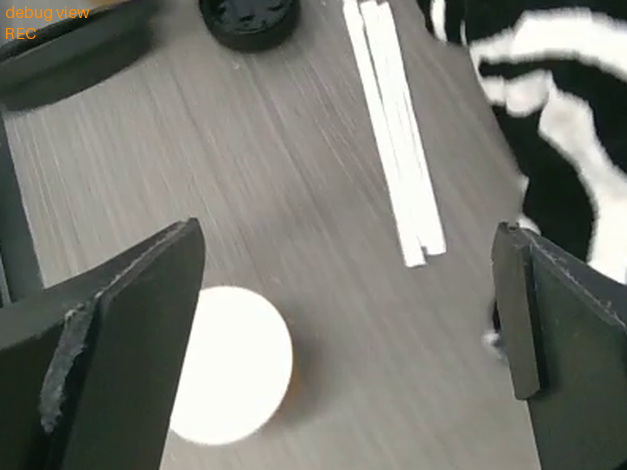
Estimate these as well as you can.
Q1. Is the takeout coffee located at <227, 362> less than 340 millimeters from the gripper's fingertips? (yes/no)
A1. yes

